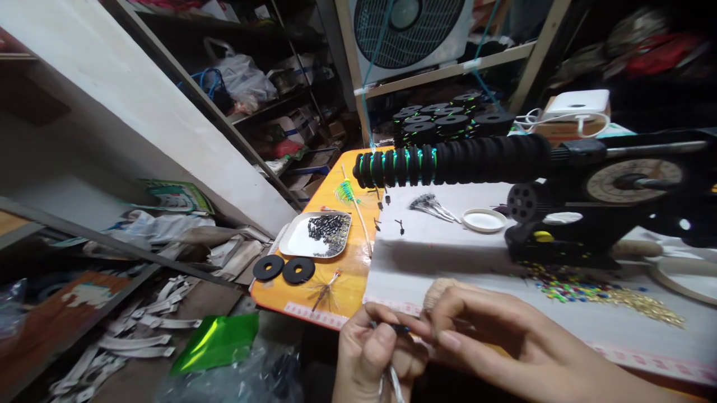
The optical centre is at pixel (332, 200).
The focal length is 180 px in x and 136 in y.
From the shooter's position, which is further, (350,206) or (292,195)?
(292,195)

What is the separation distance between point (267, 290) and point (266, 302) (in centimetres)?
2.2

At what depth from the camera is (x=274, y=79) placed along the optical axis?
1100 mm

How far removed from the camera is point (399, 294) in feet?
0.753

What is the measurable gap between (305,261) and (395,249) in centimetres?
15.4

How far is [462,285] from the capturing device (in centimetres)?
15.6

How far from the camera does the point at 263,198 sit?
0.911 m

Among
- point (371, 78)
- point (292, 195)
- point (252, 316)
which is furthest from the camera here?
point (292, 195)

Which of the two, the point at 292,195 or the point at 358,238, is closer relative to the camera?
the point at 358,238

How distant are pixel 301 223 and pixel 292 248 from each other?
0.077 metres

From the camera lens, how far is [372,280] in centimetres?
25.2

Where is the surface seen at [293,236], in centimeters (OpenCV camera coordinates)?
(-8.3, 10.4, 38.4)

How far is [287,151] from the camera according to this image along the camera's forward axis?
116.6 centimetres

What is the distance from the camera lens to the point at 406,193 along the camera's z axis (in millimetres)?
391

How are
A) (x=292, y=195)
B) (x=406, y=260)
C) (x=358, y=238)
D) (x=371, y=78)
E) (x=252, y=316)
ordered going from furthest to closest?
(x=292, y=195) → (x=252, y=316) → (x=371, y=78) → (x=358, y=238) → (x=406, y=260)

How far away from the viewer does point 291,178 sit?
146.1 cm

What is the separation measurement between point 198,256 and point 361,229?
2.937 ft

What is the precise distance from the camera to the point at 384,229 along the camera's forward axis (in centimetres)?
31.8

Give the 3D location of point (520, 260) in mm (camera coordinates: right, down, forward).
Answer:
(239, 102, 226)

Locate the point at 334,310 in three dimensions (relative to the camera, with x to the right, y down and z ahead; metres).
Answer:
(0.004, 0.203, 0.247)

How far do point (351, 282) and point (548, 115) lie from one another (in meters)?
0.546

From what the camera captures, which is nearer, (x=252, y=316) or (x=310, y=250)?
(x=310, y=250)

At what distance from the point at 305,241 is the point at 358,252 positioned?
0.113 meters
